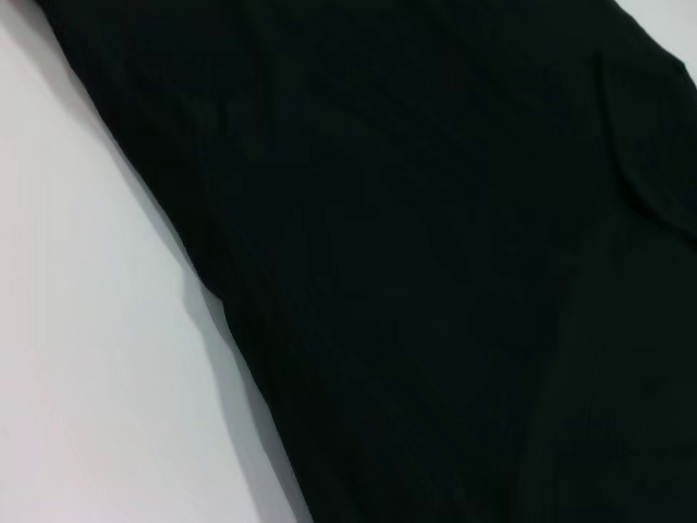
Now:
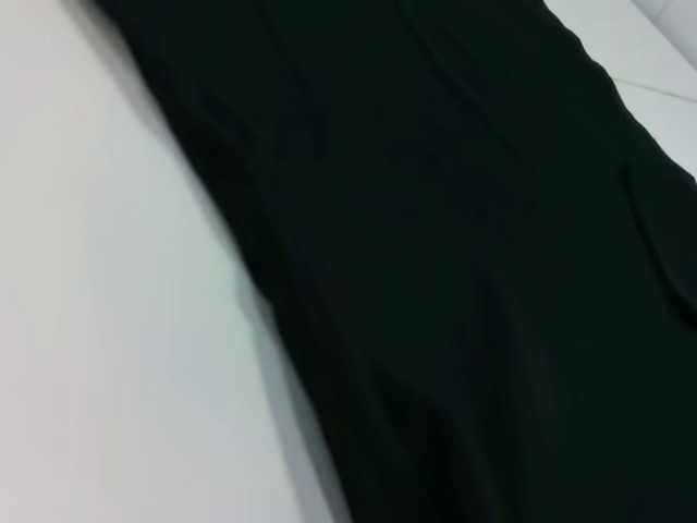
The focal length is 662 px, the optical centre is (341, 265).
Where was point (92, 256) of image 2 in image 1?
[51, 315]
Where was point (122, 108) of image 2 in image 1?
[69, 128]
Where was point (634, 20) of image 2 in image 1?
out of view
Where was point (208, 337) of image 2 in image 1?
[186, 383]
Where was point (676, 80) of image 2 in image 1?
out of view
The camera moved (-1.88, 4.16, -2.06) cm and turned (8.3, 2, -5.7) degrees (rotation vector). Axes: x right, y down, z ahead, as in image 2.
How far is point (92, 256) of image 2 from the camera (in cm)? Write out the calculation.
Same point in image 1: (51, 315)
Lens distortion: small
Without the rotation = (51, 315) rotated by (-8.3, -2, 5.7) degrees = (9, 383)
Disparity in y = 383 - 256 = 127 px
Pixels from centre = 383 - 265 = 118 px
Depth = (focal length * move down - pixels from centre * move ahead) / disparity = (662 * 4.16 - 118 * (-2.06)) / 127 = (2753.92 - (-243.08)) / 127 = 2997 / 127 = 23.6 cm
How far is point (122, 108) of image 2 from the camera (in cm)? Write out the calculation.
Same point in image 1: (69, 128)
Lens distortion: small
Without the rotation = (69, 128) rotated by (-8.3, -2, 5.7) degrees = (58, 197)
Disparity in y = 197 - 108 = 89 px
Pixels from centre = 197 - 265 = -68 px
Depth = (focal length * move down - pixels from centre * move ahead) / disparity = (662 * 4.16 - (-68) * (-2.06)) / 89 = (2753.92 - 140.08) / 89 = 2613.84 / 89 = 29.4 cm
